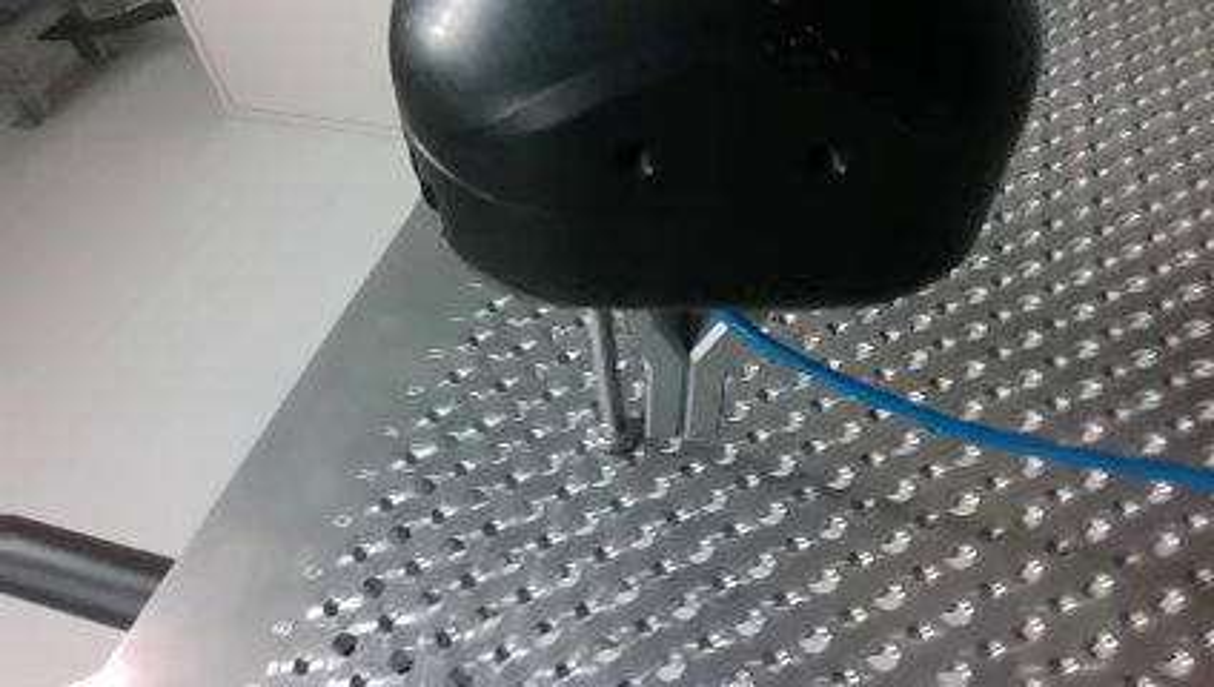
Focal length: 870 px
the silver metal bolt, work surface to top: 63 millimeters.
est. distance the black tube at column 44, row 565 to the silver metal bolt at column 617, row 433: 230 millimeters.
